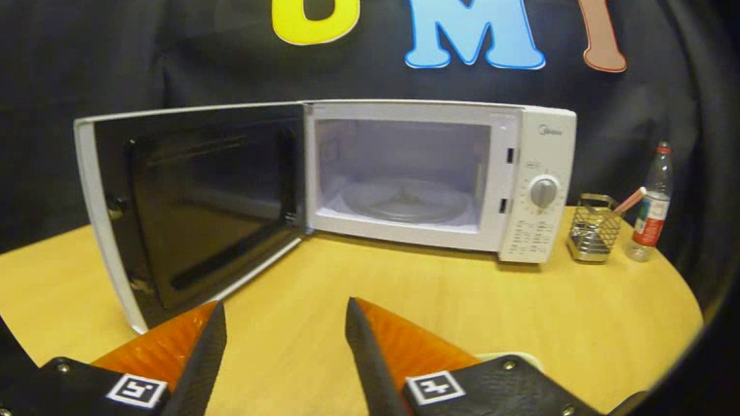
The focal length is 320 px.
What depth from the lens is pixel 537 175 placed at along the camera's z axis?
380 mm

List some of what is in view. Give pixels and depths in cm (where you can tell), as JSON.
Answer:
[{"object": "glass turntable", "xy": [406, 198]}, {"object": "wooden table", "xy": [532, 313], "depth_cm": 34.1}, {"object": "white microwave", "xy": [435, 170], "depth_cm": 65.0}, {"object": "red label", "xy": [652, 206]}, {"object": "wire mesh holder", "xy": [596, 231]}]

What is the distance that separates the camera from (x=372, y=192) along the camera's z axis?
623 millimetres

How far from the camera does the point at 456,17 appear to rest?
62.4 cm

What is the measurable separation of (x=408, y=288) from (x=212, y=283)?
0.24m

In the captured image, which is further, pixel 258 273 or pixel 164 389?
pixel 258 273

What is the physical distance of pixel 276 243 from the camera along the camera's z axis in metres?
0.44

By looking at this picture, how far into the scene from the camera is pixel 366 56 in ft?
2.41

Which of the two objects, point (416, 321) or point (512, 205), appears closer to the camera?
point (416, 321)

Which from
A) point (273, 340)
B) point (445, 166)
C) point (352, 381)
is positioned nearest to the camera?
point (352, 381)

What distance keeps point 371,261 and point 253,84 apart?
2.354 feet

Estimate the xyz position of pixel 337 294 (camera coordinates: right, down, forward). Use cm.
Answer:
(-3.5, 12.2, 37.7)

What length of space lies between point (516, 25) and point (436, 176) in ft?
1.55

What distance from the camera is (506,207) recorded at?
43.3cm

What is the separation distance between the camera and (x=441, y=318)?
34.6 centimetres

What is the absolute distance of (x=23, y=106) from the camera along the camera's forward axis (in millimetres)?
417

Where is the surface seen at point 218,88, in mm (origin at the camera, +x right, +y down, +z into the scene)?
(-463, -438, 860)

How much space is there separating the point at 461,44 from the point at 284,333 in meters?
0.75
